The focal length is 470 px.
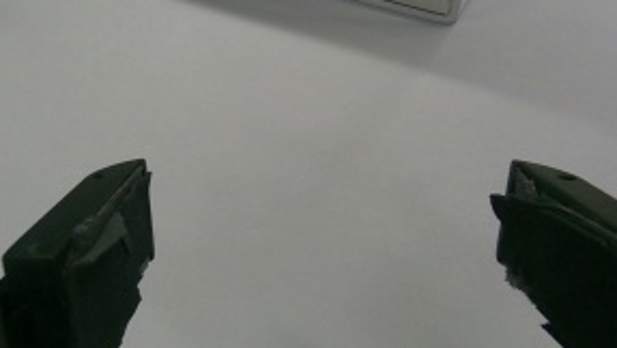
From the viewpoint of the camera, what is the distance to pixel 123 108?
0.782 ft

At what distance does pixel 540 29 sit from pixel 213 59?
0.18 meters

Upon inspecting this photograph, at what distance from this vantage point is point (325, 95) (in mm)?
240

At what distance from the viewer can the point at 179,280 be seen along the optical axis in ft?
0.60

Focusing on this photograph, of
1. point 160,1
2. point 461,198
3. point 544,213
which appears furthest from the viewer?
point 160,1

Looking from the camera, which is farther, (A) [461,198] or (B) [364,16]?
(B) [364,16]

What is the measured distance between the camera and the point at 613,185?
204mm

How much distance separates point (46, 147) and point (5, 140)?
0.078 feet

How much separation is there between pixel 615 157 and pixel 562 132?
2.4 centimetres

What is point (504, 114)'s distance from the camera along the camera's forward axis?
0.752 feet

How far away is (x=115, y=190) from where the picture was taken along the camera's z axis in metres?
0.08

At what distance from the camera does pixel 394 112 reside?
23.2 cm

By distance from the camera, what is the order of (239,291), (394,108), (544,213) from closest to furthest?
(544,213) → (239,291) → (394,108)

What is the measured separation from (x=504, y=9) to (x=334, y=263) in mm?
192

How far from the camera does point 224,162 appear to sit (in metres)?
0.22

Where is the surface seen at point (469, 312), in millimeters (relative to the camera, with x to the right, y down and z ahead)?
(58, 50, 173)

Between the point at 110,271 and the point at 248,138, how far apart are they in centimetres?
15.2

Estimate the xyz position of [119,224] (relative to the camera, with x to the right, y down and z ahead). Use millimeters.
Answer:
(-32, 9, 78)

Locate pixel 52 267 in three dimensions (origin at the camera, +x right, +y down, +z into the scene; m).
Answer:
(-0.035, 0.013, 0.062)

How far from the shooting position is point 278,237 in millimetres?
193

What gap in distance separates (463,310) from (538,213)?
0.327 ft

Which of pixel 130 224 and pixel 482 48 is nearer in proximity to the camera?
pixel 130 224

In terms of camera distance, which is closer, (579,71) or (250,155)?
(250,155)
